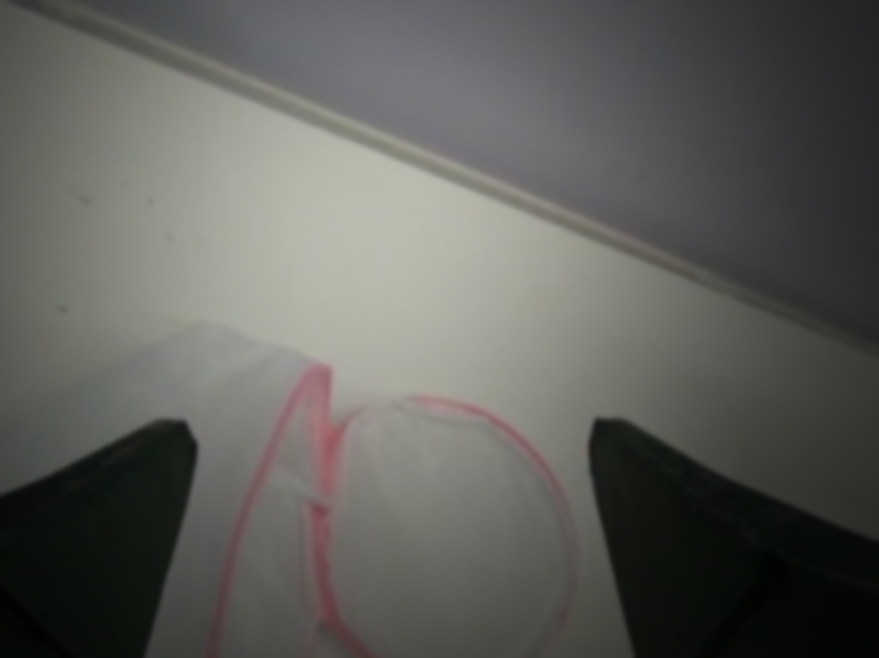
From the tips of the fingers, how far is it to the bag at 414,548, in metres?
0.268
